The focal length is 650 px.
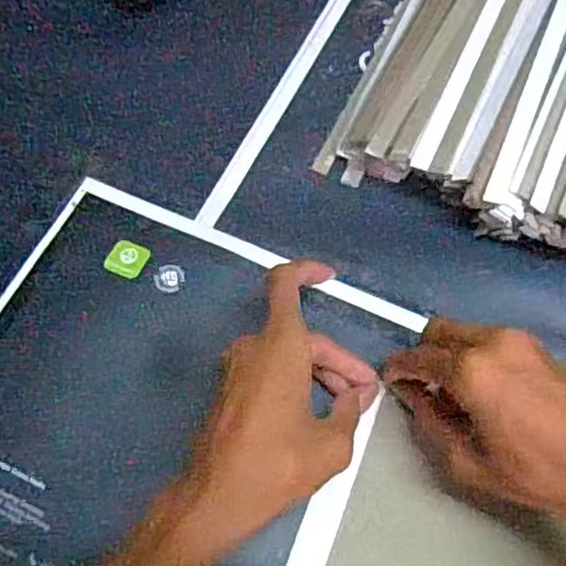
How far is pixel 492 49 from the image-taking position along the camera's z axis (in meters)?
0.463

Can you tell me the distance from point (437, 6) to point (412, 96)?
10.0 centimetres

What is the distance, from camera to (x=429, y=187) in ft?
1.495

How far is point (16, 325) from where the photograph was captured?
0.413 m

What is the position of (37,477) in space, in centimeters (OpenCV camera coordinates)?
(-14.2, 11.2, 37.4)

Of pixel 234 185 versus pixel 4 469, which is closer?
pixel 4 469

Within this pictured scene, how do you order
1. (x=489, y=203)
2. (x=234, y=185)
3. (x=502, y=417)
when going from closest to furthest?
(x=502, y=417) → (x=489, y=203) → (x=234, y=185)

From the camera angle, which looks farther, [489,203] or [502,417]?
[489,203]

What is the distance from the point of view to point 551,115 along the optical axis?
43.0 cm

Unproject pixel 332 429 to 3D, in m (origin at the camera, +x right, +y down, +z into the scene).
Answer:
(0.025, 0.075, 0.332)

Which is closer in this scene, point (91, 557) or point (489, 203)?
point (91, 557)

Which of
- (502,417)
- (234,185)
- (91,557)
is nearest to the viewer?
(502,417)

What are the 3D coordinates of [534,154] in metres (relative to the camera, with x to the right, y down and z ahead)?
(0.163, -0.083, 0.421)

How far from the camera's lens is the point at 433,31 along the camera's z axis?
1.620 feet

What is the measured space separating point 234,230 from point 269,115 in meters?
0.098

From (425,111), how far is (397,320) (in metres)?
0.149

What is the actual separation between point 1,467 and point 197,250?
0.576 ft

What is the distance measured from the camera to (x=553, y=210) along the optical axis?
1.329 ft

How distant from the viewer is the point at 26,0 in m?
0.544

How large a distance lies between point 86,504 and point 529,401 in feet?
0.812

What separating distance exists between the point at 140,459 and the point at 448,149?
0.911 ft

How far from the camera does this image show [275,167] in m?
0.466

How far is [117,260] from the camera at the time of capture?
1.414 ft
